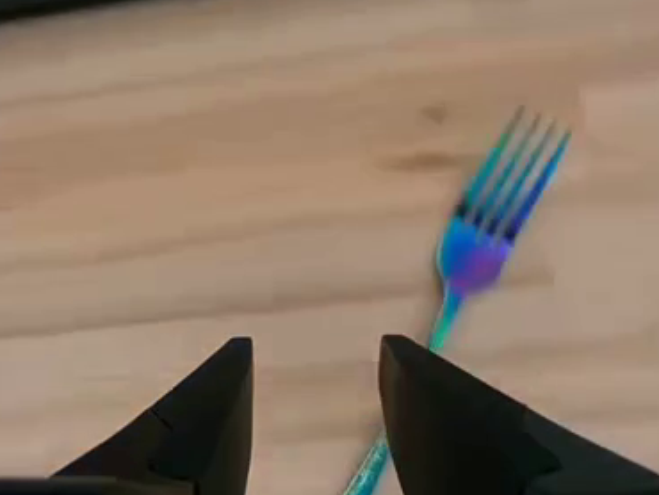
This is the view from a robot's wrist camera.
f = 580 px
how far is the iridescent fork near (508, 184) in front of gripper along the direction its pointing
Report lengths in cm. 12.5 centimetres from the fingertips.
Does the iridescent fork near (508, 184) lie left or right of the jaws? Easy: right.
